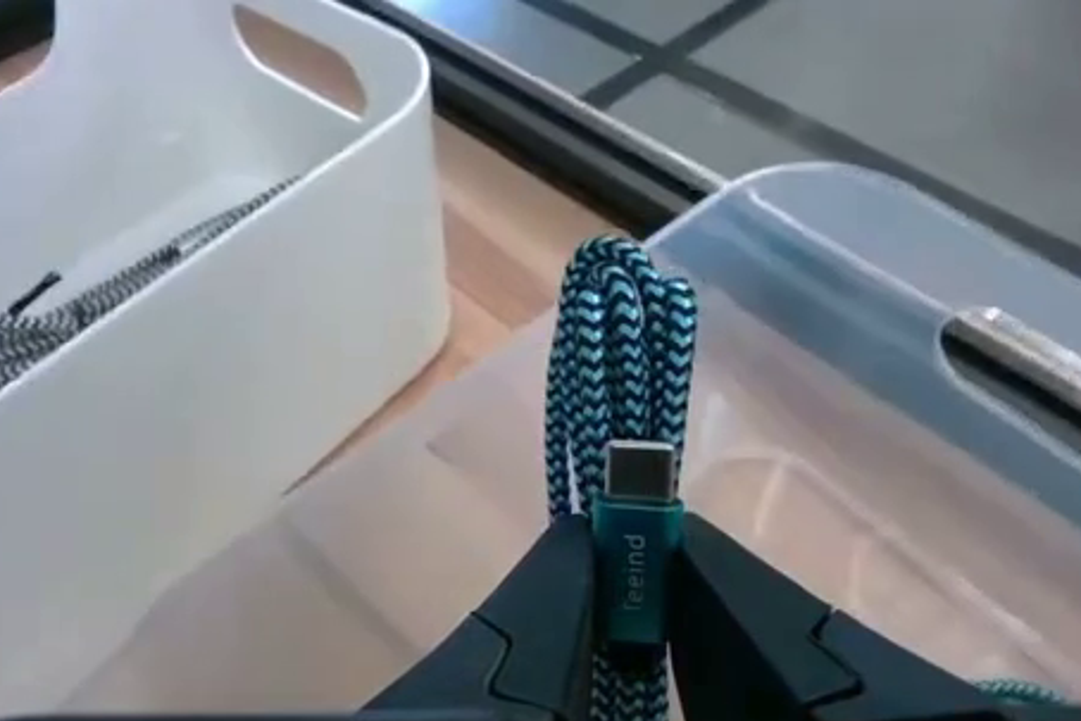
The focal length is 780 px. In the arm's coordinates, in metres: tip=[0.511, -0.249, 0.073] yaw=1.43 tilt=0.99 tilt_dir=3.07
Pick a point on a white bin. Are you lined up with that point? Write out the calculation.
White bin: at (5, 550)
Where the gripper would land if it went straight down: (645, 556)
Offset right in the picture ≈ -0.115 m
Offset up in the picture ≈ 0.014 m
Picture right, in the arm's axes = (cos(yaw), sin(yaw)) = (cos(1.43), sin(1.43)) = (0.140, 0.990)
Picture up, in the arm's axes = (-sin(yaw), cos(yaw)) = (-0.990, 0.140)
Move = offset right × picture right + offset up × picture up = -0.115 × (0.140, 0.990) + 0.014 × (-0.990, 0.140) = (-0.030, -0.112) m
Target = tip + move = (0.511, -0.249) + (-0.030, -0.112) = (0.481, -0.361) m
Length of the move = √((-0.030)² + (-0.112)²) = 0.116 m
Lined up (within 0.02 m)? 0.116 ≥ 0.02, so no
